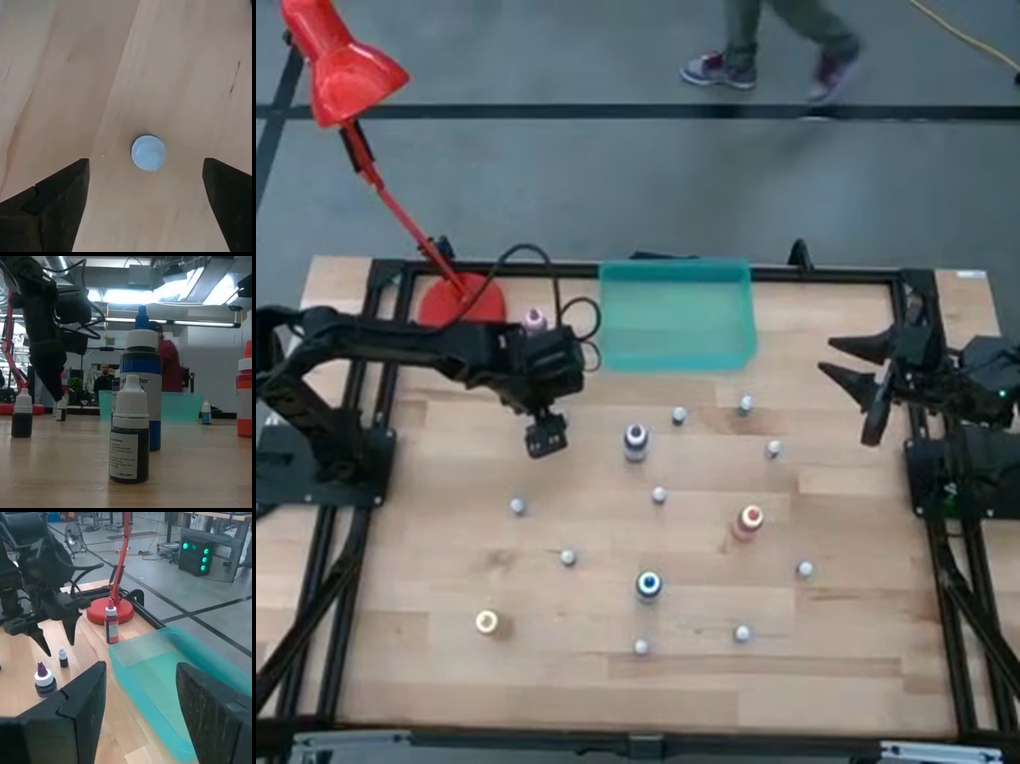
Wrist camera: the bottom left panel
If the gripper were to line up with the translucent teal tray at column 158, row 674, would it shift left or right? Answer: Hmm, right.
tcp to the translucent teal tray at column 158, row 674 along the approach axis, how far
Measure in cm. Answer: Looks like 34.3 cm.
